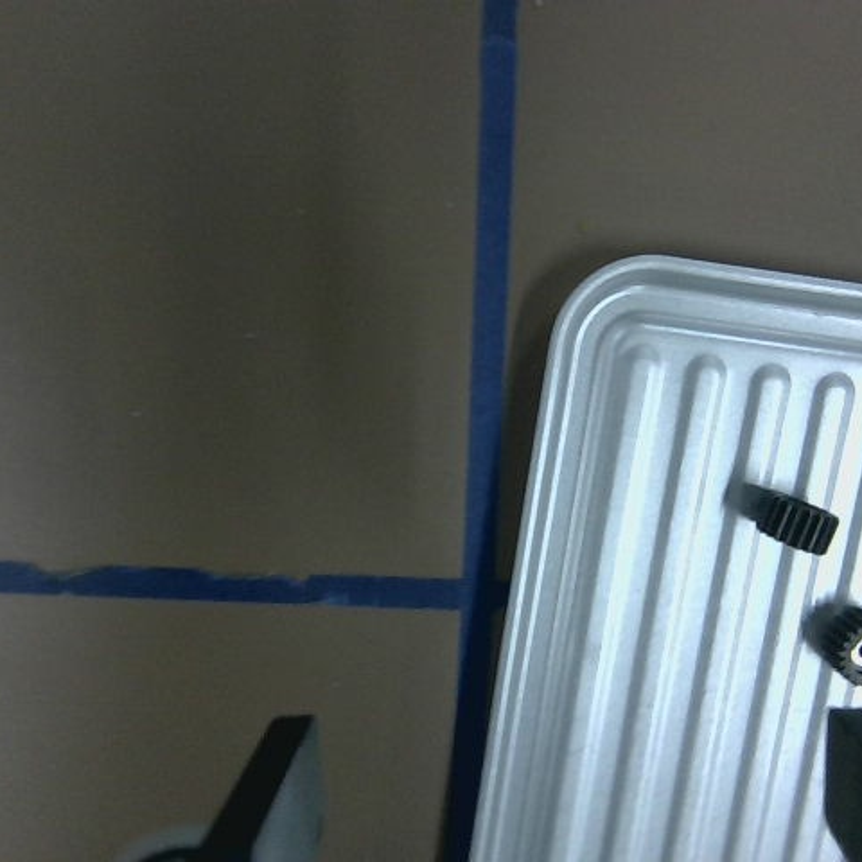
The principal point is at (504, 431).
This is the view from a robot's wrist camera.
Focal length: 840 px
With axes x right, y down, z forward, give the vector in cm that goes from the camera to the small dark toothed bearing gear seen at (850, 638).
Answer: (10.0, 6.0, 24.3)
